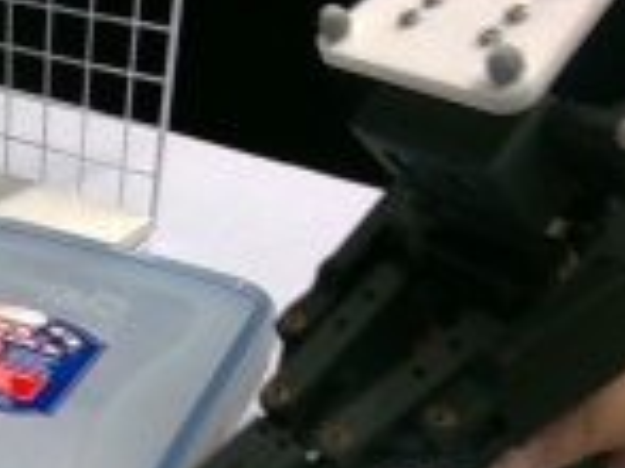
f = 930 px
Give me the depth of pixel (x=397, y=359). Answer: 9.3 in
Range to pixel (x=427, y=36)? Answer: 7.7 in
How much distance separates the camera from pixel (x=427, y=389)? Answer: 8.1 in
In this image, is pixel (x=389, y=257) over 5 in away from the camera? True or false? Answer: True
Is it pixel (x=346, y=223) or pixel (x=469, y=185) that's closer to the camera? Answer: Pixel (x=469, y=185)
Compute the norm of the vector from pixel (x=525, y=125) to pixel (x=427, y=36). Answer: 1.0 in
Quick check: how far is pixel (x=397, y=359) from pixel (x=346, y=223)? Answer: 13.3 in
